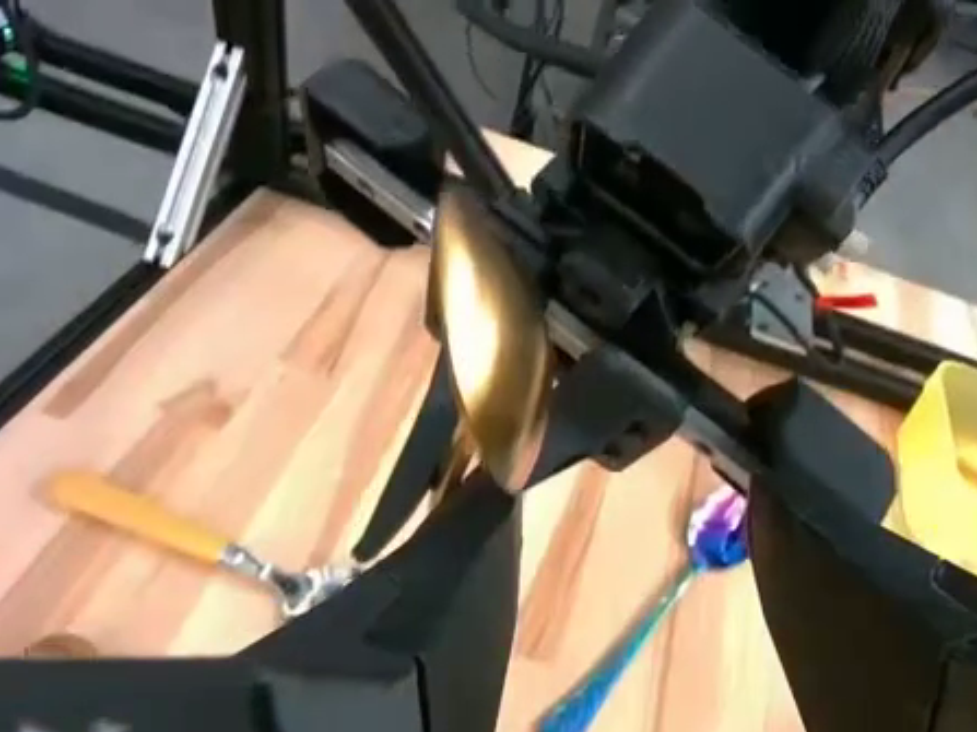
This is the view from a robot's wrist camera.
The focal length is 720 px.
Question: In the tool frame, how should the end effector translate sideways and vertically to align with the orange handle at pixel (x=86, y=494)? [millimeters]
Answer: left 262 and down 121

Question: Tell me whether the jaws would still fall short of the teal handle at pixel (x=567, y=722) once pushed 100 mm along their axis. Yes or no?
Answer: yes

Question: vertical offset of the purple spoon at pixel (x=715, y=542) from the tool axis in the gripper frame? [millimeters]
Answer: down 178

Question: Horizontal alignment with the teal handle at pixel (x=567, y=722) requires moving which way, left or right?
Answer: left

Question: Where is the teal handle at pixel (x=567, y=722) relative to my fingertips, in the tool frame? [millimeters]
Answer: left 19, down 218 and forward 169

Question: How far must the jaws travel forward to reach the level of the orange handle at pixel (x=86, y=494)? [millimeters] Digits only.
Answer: 218

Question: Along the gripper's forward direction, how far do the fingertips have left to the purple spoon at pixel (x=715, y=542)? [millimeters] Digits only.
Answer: 264

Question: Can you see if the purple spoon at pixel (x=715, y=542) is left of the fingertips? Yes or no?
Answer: no

